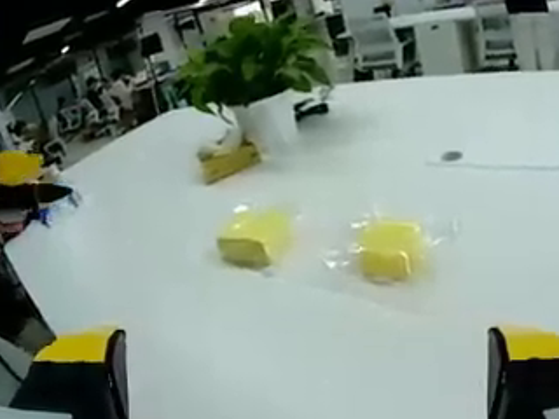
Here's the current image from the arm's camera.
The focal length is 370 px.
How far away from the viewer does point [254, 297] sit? about 17.7 inches
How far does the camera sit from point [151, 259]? about 23.8 inches
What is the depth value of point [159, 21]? about 205.6 inches
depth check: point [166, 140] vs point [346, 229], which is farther point [166, 140]
